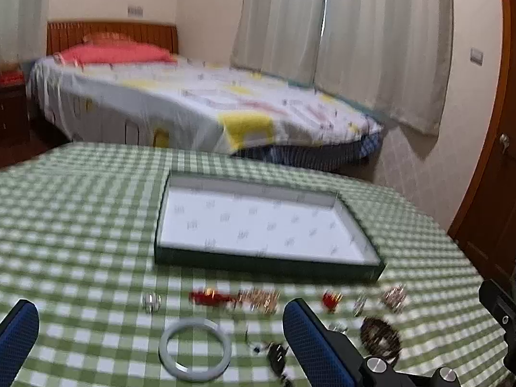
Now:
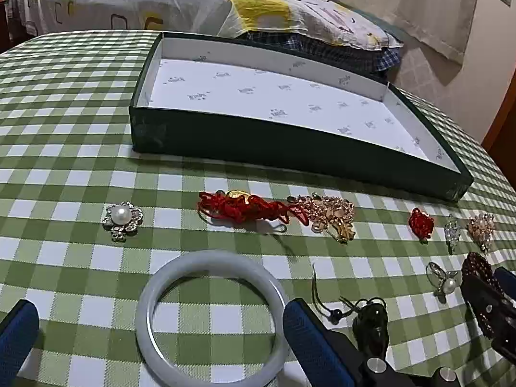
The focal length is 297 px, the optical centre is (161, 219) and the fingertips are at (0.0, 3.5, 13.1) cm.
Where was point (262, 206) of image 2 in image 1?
[221, 298]
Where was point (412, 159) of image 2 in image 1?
[328, 263]
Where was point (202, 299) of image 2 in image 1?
[189, 340]
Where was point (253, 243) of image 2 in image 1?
[216, 314]
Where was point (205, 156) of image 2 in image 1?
[194, 266]
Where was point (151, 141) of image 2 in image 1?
[164, 259]
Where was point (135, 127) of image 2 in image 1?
[156, 252]
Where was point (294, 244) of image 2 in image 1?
[238, 315]
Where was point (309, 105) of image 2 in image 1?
[268, 225]
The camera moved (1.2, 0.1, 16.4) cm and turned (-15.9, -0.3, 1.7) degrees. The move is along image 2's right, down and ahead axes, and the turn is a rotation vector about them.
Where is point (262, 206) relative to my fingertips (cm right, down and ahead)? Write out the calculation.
Same point in image 1: (221, 298)
Lens distortion: small
Corrected for the turn = (221, 298) rotated by (15.9, 0.3, -1.7) degrees = (222, 212)
Disparity in x = 222 − 262 = -40 px
Pixels from centre = 222 − 161 = 61 px
Depth = (focal length × move right − pixels from centre × move ahead) ÷ disparity = (297 × 1.2 − 61 × 16.4) ÷ (-40) = (356.4 − 1000.4) ÷ (-40) = -644 ÷ (-40) = 16.1 cm
Right of the camera ≈ 5.7 cm
Down from the camera ≈ -0.7 cm
Offset = (right, down, depth) − fingertips = (5.7, -0.7, 16.1) − (0.0, 3.5, 13.1) = (5.7, -4.2, 3.0) cm
If I closed now, would that point be between the fingertips? no
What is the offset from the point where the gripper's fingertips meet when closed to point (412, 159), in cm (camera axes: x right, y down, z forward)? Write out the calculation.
Same point in image 1: (328, 263)
Lens distortion: too large to triangulate
Depth by eye ≈ 16.4 cm
Right of the camera ≈ 19.3 cm
Down from the camera ≈ -4.7 cm
Offset = (right, down, depth) − fingertips = (19.3, -4.7, 16.4) − (0.0, 3.5, 13.1) = (19.3, -8.2, 3.3) cm
If I closed now, would that point be between the fingertips? no
